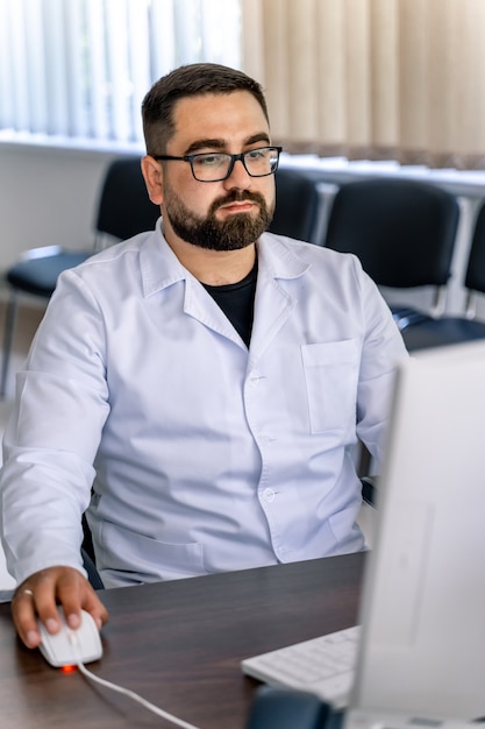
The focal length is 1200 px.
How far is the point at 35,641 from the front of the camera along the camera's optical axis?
1297 mm

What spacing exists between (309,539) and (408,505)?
0.99 metres

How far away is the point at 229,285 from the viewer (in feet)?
6.31

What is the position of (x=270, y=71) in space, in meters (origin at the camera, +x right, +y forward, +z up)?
(0.11, 4.55, 1.11)

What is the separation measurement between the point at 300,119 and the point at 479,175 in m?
0.77

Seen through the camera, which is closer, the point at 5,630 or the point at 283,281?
the point at 5,630

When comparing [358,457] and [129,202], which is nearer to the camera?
[358,457]

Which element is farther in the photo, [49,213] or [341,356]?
[49,213]

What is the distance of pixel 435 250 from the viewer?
3.79 meters

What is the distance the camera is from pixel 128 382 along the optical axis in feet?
5.83

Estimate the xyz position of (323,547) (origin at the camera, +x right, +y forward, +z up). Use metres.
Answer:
(0.12, 1.80, -0.28)

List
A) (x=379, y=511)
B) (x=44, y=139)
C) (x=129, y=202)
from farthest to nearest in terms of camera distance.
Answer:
(x=44, y=139)
(x=129, y=202)
(x=379, y=511)

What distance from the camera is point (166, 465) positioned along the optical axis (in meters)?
1.79

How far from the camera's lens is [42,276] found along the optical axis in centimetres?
445

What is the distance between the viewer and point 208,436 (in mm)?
1791

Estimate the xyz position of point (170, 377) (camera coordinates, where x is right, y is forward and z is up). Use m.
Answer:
(-0.11, 1.80, -0.02)

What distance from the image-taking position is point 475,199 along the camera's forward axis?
4.08 metres

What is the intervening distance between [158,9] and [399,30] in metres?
1.33

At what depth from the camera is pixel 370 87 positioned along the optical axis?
4.23m

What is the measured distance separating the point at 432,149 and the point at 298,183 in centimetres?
47

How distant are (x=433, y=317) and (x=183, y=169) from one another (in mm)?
1999

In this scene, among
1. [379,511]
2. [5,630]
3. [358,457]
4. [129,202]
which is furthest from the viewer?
[129,202]

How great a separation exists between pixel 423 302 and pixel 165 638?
310cm
